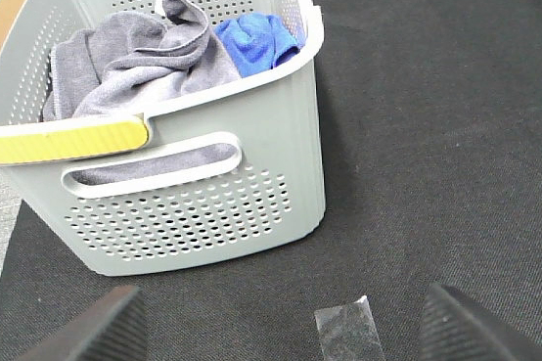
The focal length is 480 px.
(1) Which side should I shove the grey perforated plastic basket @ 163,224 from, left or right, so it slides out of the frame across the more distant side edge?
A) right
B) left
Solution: B
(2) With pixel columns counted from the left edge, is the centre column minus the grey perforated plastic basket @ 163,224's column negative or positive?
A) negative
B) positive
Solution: B
